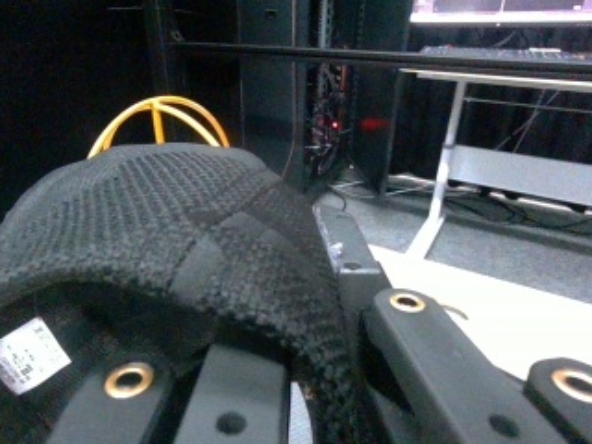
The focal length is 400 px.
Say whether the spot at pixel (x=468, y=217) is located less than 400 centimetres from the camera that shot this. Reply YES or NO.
YES.
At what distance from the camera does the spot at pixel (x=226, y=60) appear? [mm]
Approx. 1545 millimetres.
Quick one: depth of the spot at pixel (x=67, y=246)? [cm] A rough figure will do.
Approx. 6 centimetres.
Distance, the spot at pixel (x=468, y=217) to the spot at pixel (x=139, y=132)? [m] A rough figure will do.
Approx. 1.54 metres.
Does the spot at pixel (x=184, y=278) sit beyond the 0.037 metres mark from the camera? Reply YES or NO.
YES.
